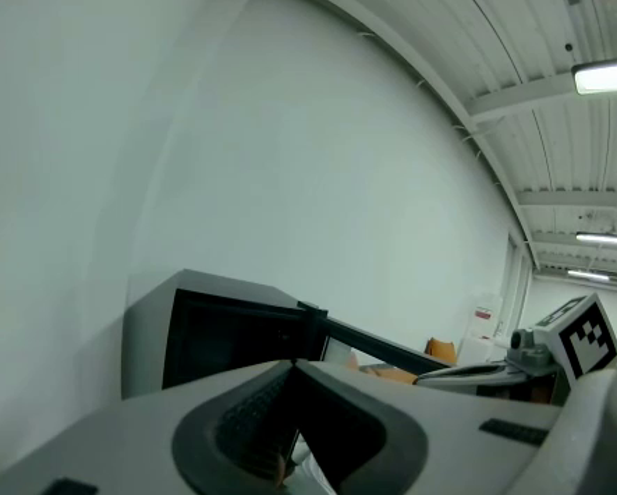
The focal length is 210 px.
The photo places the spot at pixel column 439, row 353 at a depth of 1464 millimeters.
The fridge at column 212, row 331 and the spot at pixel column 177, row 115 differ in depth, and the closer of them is the fridge at column 212, row 331.
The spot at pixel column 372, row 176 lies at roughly 1119 millimeters from the camera.
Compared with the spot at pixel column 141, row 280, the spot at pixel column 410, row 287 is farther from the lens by 712 millimeters.
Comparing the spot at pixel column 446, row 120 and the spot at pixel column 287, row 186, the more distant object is the spot at pixel column 446, row 120.
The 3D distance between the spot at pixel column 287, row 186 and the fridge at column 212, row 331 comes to 641 millimeters.
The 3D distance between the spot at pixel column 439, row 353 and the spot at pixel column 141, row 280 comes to 2014 millimeters.
